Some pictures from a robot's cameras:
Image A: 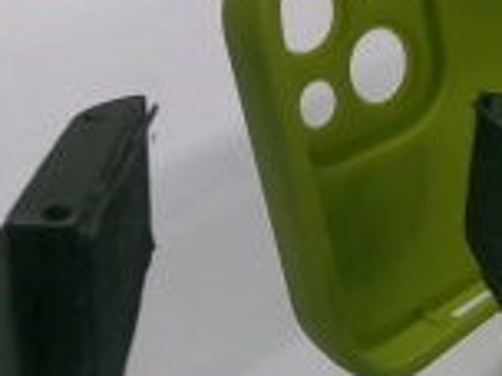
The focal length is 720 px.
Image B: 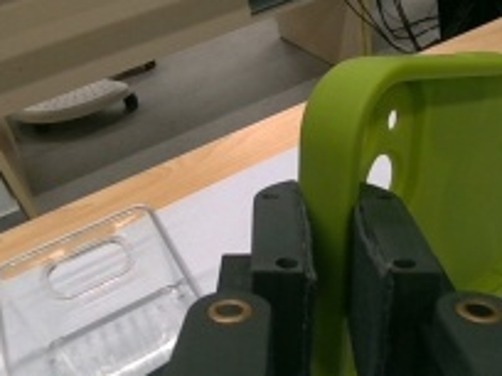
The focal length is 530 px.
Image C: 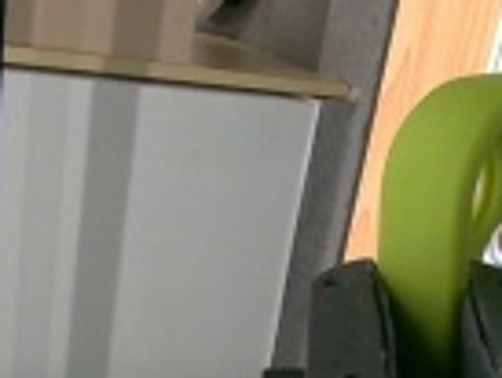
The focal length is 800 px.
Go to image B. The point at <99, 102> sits 1.887 meters from the camera.
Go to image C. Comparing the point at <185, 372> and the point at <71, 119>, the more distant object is the point at <185, 372>.
